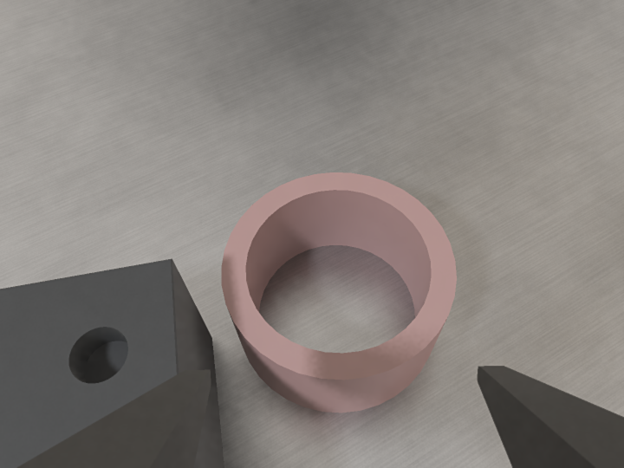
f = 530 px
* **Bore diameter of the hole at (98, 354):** 0.019 m
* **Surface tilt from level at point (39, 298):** 0 deg
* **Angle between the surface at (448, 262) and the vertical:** 90 deg
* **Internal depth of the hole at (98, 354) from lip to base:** 0.013 m
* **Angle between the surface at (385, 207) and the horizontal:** 89 deg
